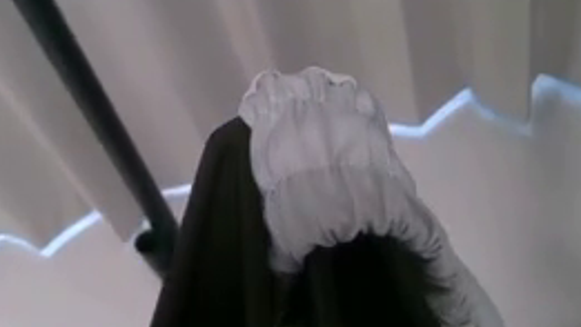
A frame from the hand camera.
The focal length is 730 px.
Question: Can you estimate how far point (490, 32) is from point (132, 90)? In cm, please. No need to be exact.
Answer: 65 cm

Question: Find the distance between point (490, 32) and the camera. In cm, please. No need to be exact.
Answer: I'd say 134 cm.

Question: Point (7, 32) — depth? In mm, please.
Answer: Roughly 1102 mm from the viewpoint.

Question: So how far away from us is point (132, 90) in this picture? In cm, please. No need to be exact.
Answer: Point (132, 90) sits about 128 cm away.

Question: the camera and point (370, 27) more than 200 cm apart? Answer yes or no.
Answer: no

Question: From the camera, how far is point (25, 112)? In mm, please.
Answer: Maybe 1202 mm.

